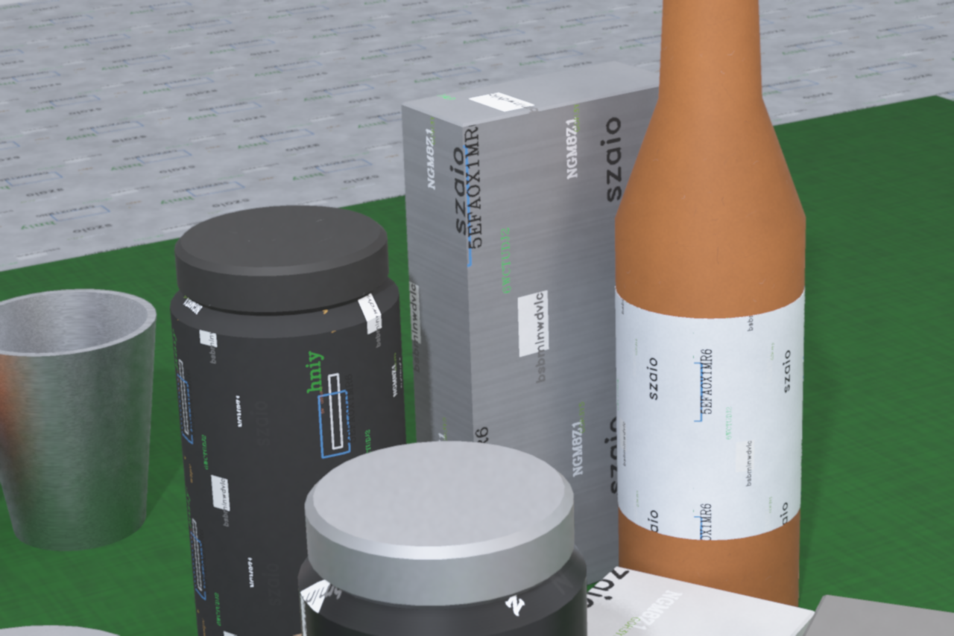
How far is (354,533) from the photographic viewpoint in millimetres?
482

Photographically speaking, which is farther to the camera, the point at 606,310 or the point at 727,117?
the point at 606,310

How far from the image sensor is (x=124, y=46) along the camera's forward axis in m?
4.749

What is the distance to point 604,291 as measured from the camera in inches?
29.00

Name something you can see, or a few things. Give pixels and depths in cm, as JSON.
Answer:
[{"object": "jar", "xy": [276, 393], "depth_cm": 64.9}]

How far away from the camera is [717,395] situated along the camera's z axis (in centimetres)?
69.2

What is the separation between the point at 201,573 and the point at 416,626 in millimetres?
222

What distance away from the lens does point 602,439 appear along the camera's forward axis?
29.69 inches

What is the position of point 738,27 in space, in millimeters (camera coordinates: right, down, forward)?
(78, -87, 669)

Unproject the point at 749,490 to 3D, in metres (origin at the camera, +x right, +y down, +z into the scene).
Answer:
(0.086, 0.055, 0.705)

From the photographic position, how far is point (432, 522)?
1.593 feet

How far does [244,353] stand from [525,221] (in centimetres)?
11.3

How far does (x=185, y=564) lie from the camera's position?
79.5 centimetres

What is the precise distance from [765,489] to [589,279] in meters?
0.090

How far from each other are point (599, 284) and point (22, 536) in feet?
0.786

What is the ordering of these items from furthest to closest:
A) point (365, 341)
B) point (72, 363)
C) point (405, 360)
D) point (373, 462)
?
point (405, 360)
point (72, 363)
point (365, 341)
point (373, 462)

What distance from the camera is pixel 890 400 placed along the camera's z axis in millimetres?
917

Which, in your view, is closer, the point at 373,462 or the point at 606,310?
the point at 373,462
